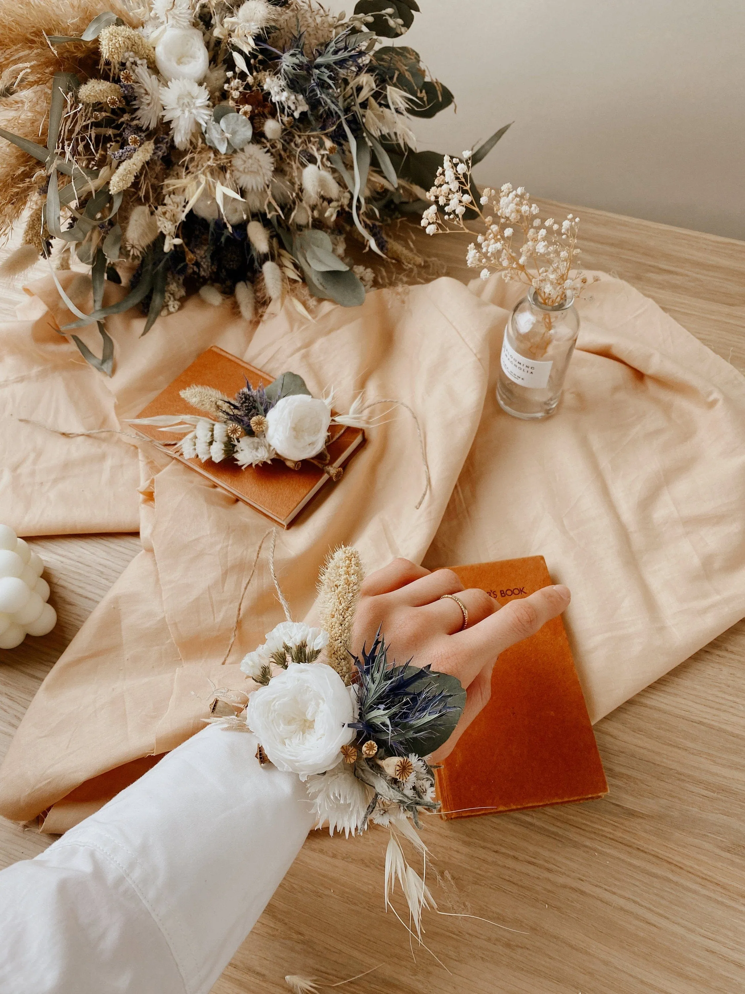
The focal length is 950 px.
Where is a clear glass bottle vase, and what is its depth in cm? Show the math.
Pixel: (536, 356)
Endpoints: (521, 416), (567, 293)
Span in pixels = √((567 − 521)² + (416 − 293)²) = 131 px
True span ≈ 9.0 cm
Distance = focal length × true span / span in pixels = 950 × 9.0 / 131 = 65.3 cm
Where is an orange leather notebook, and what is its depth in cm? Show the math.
Pixel: (523, 717)
Endpoints: (520, 808), (531, 556)
Span in pixels = √((531 − 520)² + (808 − 556)²) = 252 px
True span ≈ 15.0 cm
Distance = focal length × true span / span in pixels = 950 × 15.0 / 252 = 56.5 cm
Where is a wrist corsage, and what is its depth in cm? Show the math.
Pixel: (350, 726)
Endpoints: (326, 565), (430, 905)
Span in pixels = √((430 − 326)² + (905 − 565)²) = 356 px
True span ≈ 17.1 cm
Distance = focal length × true span / span in pixels = 950 × 17.1 / 356 = 45.6 cm
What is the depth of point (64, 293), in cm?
70.1
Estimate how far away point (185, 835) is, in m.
0.44
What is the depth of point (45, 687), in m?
0.58
